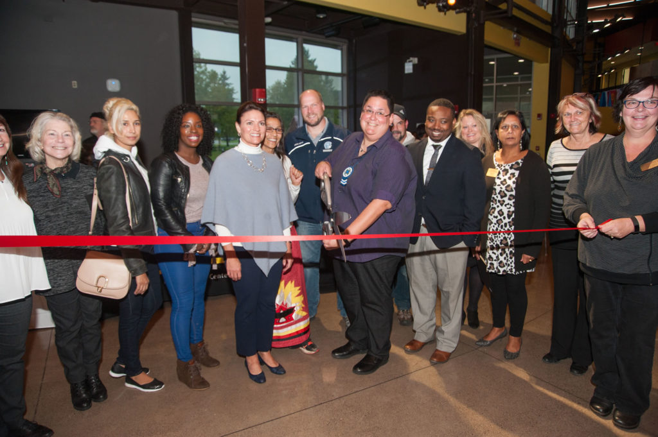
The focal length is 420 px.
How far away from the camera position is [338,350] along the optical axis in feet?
10.1

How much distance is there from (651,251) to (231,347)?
2764 mm

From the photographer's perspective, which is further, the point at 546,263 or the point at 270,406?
the point at 546,263

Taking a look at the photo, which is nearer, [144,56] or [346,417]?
[346,417]

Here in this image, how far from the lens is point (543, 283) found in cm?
473

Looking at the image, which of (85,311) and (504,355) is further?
(504,355)

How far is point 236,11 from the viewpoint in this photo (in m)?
8.95

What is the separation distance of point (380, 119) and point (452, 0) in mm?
5354

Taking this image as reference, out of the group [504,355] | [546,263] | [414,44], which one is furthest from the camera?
[414,44]

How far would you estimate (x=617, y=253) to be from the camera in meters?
2.14

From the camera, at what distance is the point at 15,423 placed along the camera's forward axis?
6.84 feet

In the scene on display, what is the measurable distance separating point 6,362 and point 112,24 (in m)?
6.93

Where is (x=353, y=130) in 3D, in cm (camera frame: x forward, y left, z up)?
(1157, -67, 244)

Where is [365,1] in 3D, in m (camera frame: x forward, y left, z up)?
(6.29, -0.55, 3.28)

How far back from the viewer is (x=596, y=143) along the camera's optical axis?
7.85 ft

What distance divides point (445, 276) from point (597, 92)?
16088 mm

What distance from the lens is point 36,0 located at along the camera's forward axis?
6527mm

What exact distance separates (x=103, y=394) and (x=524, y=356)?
282 centimetres

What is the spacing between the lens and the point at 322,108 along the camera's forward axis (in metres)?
3.34

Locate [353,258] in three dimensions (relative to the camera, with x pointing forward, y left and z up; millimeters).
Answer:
(2688, -155, -261)

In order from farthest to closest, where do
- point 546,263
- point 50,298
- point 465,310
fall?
point 546,263, point 465,310, point 50,298

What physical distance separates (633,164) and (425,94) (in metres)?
7.60

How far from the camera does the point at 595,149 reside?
91.7 inches
